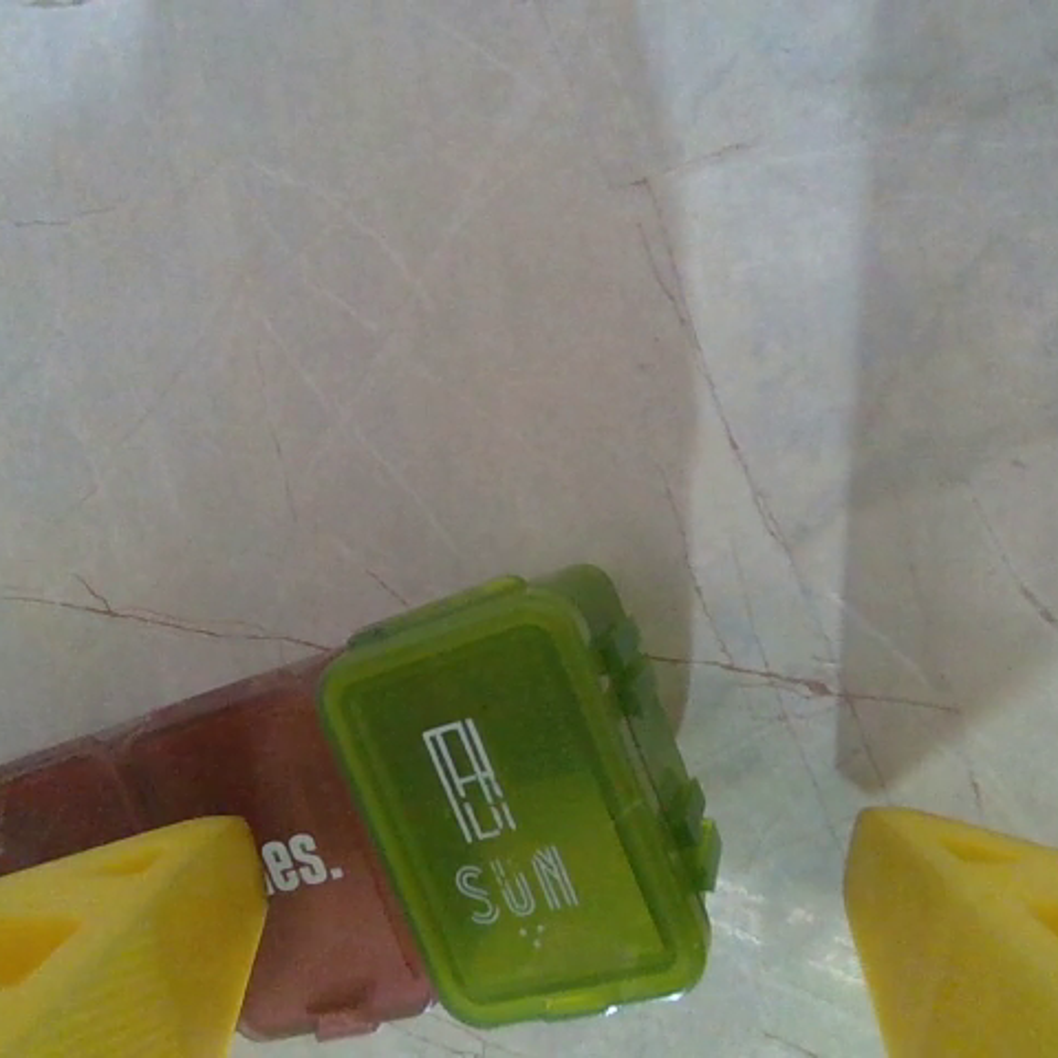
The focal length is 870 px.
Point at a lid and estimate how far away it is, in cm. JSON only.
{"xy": [527, 794], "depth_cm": 8.1}
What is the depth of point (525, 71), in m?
0.094
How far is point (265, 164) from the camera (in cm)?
10.5
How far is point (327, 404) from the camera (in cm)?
10.7
